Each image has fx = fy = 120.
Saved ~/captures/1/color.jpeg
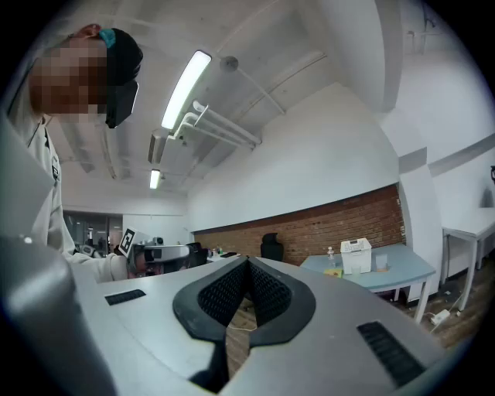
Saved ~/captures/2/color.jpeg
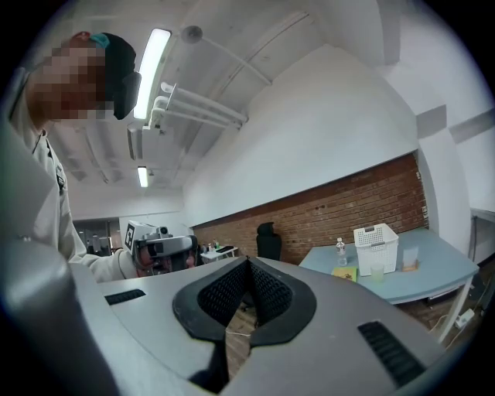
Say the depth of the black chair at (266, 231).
1.48 m.
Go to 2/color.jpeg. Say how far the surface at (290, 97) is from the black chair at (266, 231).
1.76 m.
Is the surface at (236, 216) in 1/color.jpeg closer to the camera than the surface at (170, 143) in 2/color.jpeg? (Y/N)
N.
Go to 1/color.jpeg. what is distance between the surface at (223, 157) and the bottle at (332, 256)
2.90 m.
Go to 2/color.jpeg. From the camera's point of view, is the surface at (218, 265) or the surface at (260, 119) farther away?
The surface at (260, 119).
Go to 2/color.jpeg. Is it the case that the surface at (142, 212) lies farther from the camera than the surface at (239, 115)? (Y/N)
Y.
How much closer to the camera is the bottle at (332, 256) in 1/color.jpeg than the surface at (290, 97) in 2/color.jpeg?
0.24 m.
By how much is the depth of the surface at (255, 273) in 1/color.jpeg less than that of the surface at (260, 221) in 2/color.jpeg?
1.71 m.
